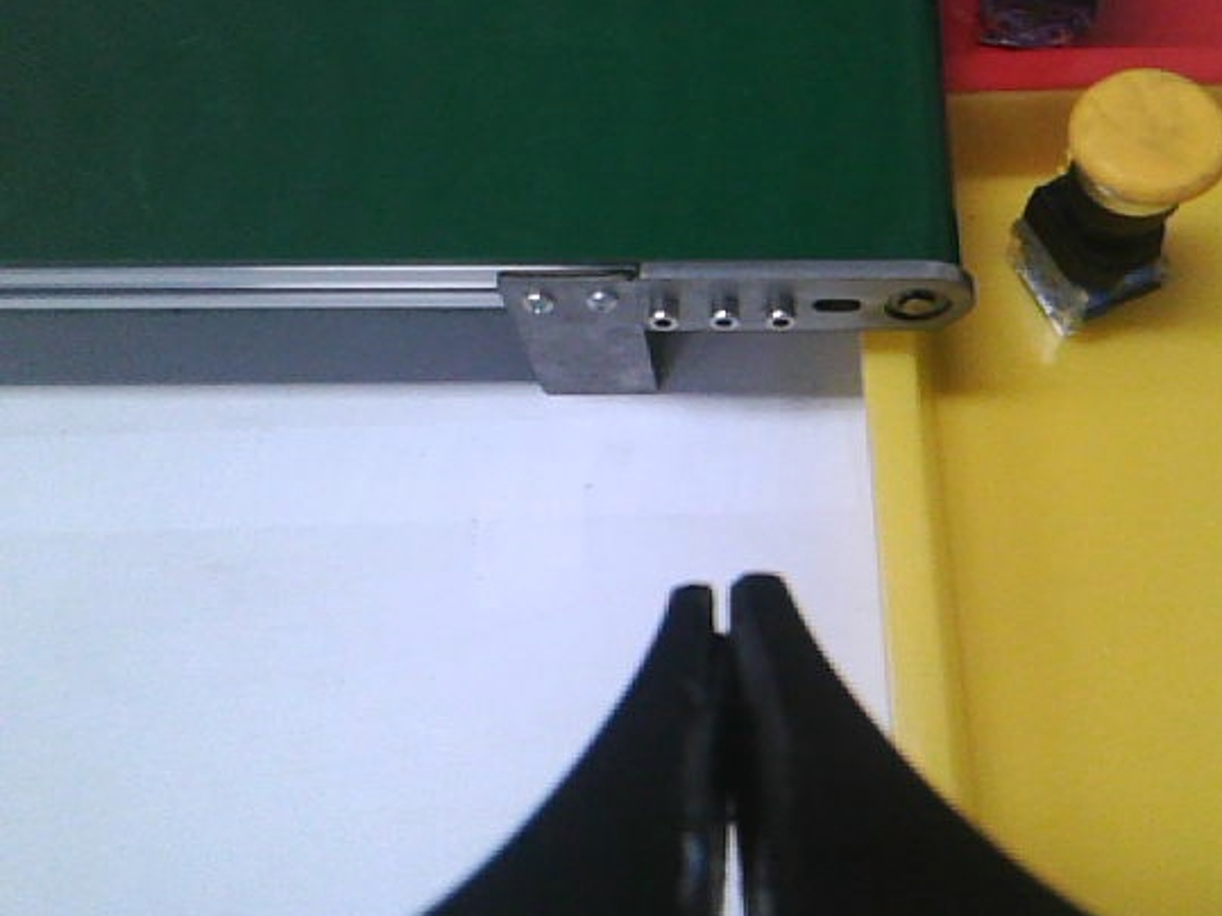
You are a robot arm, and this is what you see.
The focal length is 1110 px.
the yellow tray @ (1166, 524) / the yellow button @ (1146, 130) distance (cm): 10.9
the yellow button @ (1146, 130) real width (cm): 3.8
